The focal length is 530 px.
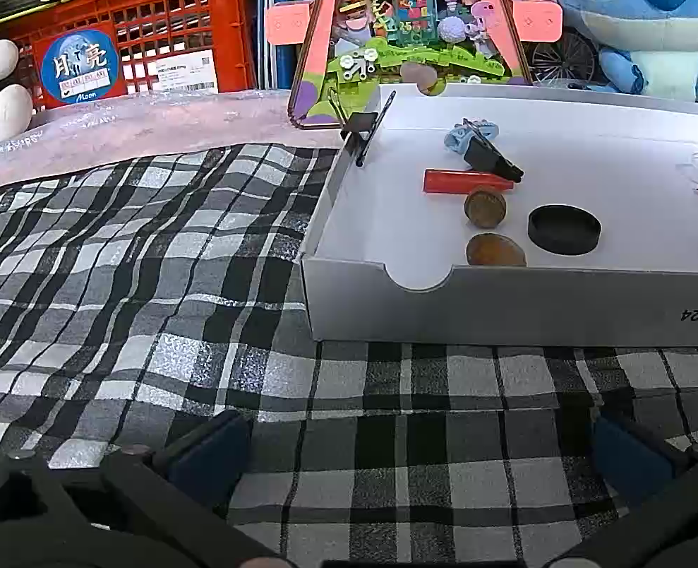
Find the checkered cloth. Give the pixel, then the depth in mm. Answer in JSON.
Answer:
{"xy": [75, 285], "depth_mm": 228}

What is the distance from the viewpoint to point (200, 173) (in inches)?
12.17

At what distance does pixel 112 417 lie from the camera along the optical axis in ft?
0.509

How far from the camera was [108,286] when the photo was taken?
8.76 inches

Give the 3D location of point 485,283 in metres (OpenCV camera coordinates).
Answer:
(0.041, 0.000, 0.157)

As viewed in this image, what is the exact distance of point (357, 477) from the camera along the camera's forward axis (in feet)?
0.457

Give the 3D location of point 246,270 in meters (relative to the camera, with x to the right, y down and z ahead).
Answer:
(-0.042, -0.006, 0.214)

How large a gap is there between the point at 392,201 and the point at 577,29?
24.0 centimetres

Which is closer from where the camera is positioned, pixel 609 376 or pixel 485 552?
pixel 485 552

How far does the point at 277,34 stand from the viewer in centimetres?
38.3

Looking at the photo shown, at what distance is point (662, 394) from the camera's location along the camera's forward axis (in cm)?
14.7

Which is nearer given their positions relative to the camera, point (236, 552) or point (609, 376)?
point (236, 552)

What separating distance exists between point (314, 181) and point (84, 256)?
0.425ft

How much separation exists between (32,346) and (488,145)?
249mm

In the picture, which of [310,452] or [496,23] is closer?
[310,452]

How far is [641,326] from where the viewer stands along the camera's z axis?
15.7 centimetres

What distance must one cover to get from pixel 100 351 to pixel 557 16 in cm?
37.1

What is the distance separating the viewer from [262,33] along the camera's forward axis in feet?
1.424
